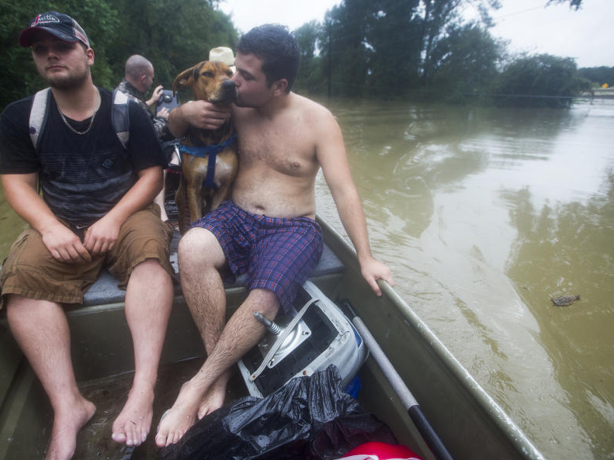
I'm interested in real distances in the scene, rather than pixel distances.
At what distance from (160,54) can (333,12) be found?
1935 cm

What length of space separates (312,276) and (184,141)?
1.25 m

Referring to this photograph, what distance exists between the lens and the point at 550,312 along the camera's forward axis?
3.14 meters

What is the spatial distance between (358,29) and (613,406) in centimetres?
3386

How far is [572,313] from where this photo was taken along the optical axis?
313 centimetres

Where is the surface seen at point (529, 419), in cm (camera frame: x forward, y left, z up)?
(222, -144, -123)

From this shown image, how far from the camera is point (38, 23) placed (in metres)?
1.53

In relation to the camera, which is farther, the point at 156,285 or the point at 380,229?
the point at 380,229

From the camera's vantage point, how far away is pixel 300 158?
2.09m

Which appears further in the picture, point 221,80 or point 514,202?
point 514,202

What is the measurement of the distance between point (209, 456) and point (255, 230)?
45.9 inches

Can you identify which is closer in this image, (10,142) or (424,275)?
(10,142)

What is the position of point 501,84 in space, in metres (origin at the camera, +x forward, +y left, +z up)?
(22.88, -13.05, 9.84)

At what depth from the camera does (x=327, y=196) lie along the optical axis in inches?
227

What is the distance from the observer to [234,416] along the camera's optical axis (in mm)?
1194

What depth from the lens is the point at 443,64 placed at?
2534 centimetres

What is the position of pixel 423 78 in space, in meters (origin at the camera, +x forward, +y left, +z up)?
(26.17, -9.01, 11.84)

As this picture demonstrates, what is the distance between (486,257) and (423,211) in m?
1.41

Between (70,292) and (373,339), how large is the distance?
1505mm

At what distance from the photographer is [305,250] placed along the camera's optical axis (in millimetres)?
1852

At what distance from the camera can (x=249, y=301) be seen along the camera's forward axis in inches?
64.0

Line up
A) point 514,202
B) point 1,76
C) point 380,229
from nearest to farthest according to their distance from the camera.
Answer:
point 380,229, point 514,202, point 1,76

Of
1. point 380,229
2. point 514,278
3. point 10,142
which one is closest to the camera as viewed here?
point 10,142
